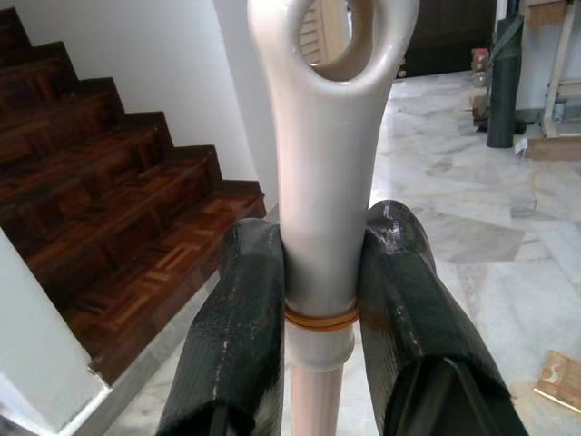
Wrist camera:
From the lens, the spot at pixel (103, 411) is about 38.2 in away.
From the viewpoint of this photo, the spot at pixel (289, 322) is 3.8 in away.
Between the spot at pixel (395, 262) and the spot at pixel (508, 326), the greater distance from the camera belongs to the spot at pixel (508, 326).
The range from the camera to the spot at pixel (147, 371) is 43.2 in.
